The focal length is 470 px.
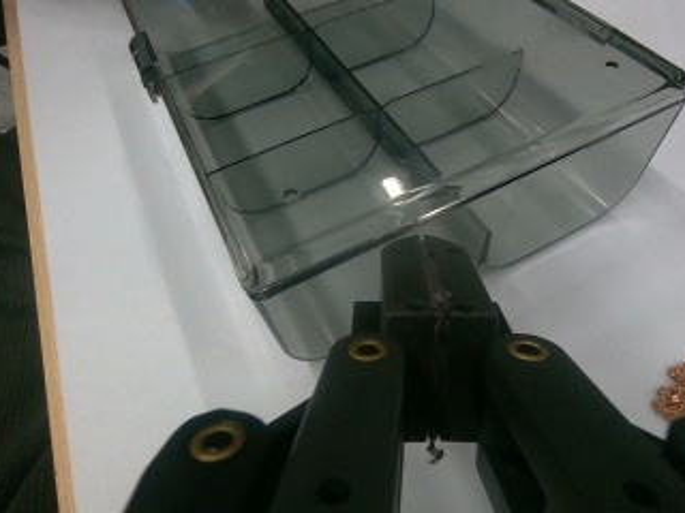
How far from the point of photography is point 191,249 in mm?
163

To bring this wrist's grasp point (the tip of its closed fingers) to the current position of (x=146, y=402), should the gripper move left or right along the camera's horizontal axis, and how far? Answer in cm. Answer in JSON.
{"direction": "left", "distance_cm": 7.1}

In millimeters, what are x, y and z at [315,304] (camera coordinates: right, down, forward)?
(-6, 11, 105)

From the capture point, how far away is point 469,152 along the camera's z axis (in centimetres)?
17.0

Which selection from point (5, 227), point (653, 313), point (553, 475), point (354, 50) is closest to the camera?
point (553, 475)

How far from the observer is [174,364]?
139 millimetres

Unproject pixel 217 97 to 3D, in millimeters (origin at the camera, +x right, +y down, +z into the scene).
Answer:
(-51, -65, 193)

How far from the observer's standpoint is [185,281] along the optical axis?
0.156 metres

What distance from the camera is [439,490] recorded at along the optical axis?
11.0cm

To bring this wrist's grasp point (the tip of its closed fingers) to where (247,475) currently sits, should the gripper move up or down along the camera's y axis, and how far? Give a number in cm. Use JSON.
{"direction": "down", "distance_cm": 1.7}

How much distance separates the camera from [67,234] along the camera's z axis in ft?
0.570

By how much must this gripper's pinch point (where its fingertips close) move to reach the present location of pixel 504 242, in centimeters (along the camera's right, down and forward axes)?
(2.9, -1.0, 1.7)

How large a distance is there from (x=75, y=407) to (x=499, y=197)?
0.128 metres

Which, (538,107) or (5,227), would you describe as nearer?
(538,107)

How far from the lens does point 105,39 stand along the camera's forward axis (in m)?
0.252

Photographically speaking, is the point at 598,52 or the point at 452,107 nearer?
the point at 598,52

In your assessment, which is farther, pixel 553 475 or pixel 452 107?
pixel 452 107

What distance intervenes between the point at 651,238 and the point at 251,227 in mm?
131

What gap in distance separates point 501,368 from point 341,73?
0.496ft

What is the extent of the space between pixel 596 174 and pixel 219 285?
11.7cm

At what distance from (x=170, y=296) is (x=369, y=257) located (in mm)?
85

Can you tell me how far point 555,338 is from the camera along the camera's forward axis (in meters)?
0.127

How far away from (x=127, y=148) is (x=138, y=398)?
111 millimetres

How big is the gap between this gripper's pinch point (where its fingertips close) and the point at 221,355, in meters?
0.062

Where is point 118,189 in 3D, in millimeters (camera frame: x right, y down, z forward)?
(-86, -26, 184)

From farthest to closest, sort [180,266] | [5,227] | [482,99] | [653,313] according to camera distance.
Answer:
[5,227] → [482,99] → [180,266] → [653,313]

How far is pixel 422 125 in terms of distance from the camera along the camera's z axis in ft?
0.598
